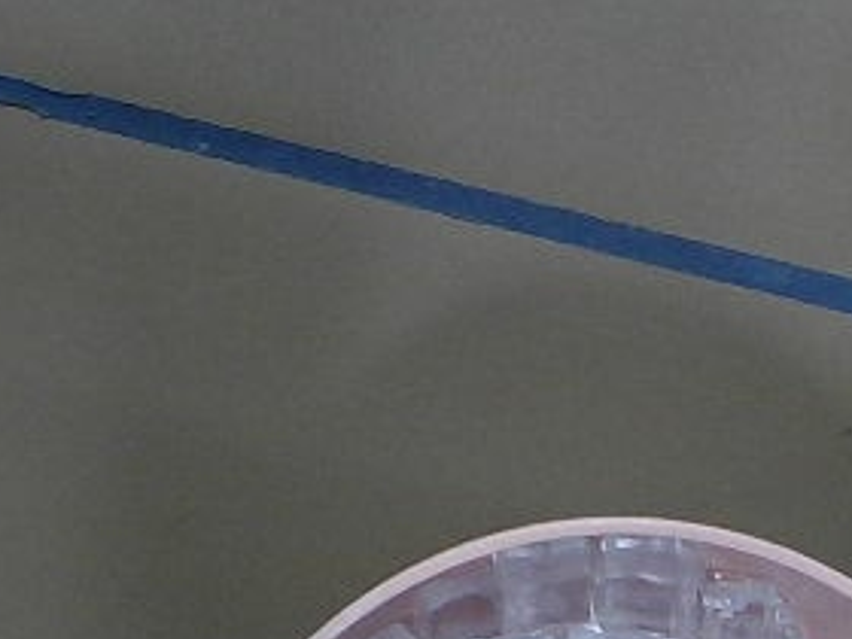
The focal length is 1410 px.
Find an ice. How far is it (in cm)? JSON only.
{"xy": [543, 576], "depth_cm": 34.7}
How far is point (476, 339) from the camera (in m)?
0.408
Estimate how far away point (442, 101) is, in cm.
41.1
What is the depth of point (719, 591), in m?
0.351
